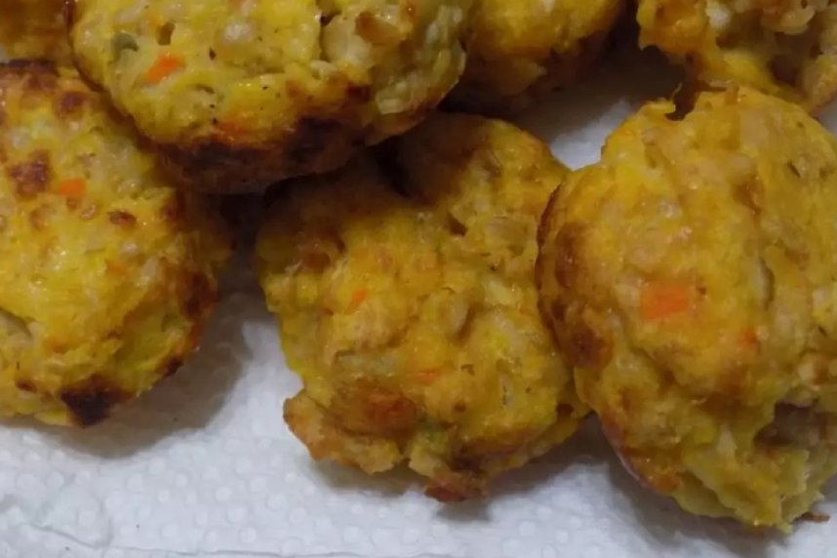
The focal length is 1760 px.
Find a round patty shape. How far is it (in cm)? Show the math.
Location: (731, 304)
Edges: (667, 103), (783, 525)
Size in the image = sqrt((783 - 667)^2 + (525 - 103)^2) = 438 px
Physical size ≈ 6.3 cm
Depth = focal length * physical size / size in the image = 1760 * 6.3 / 438 = 25.3 cm
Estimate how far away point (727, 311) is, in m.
0.245
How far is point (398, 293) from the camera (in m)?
0.269
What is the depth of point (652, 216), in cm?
25.1
